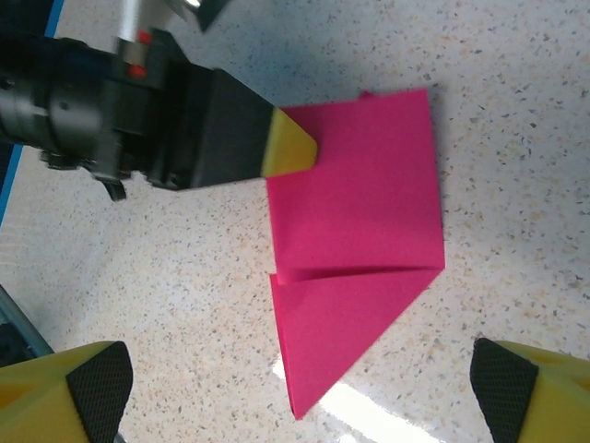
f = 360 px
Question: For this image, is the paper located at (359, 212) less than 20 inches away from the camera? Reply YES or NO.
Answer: YES

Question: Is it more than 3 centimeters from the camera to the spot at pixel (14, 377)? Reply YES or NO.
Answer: YES

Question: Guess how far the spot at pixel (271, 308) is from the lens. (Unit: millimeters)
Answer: 252 millimeters

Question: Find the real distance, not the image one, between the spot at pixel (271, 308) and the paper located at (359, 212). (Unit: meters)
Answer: 0.095 meters

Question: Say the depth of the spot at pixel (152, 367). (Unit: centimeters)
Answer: 31.5 centimeters

